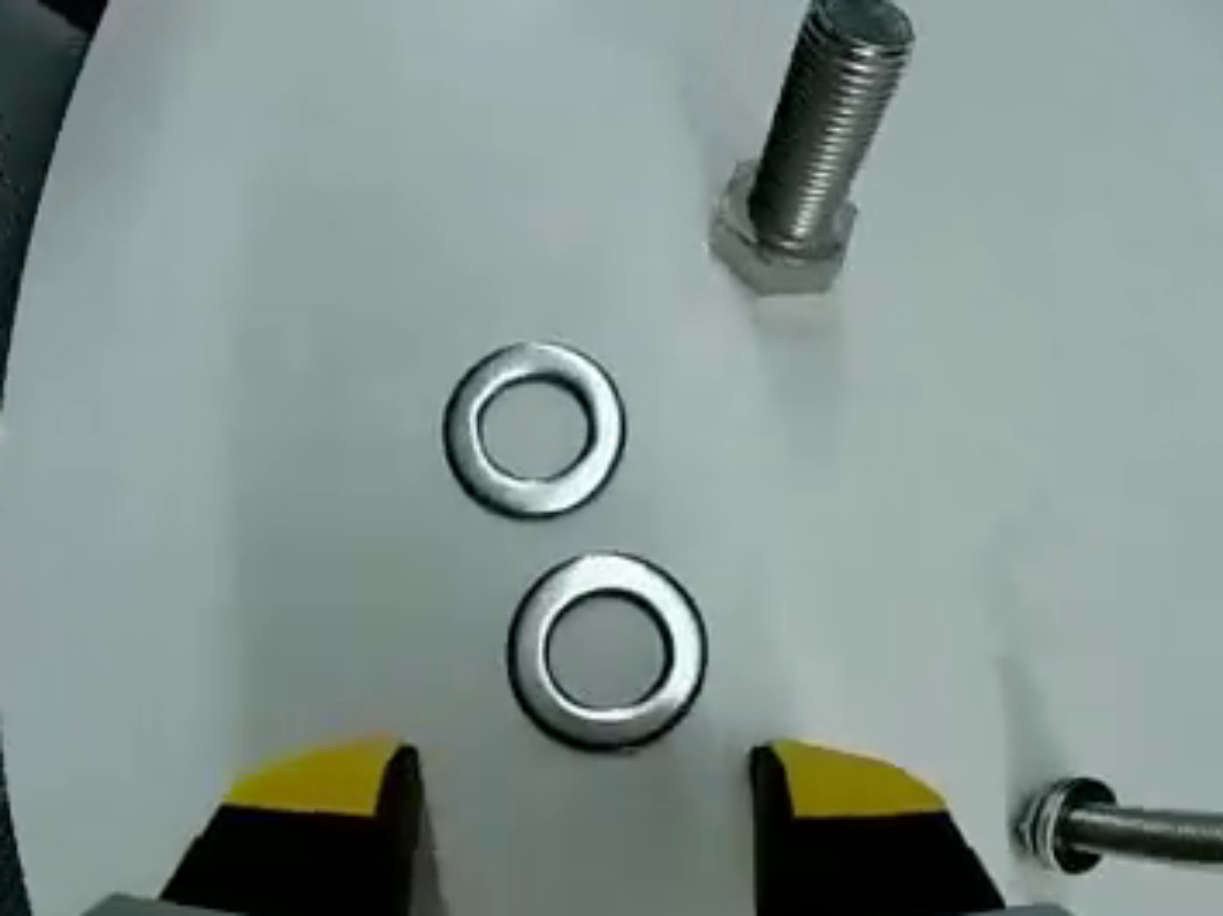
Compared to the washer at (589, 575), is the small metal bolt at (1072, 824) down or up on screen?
down
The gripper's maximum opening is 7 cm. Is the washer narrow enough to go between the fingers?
yes
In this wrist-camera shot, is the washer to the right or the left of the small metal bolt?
left
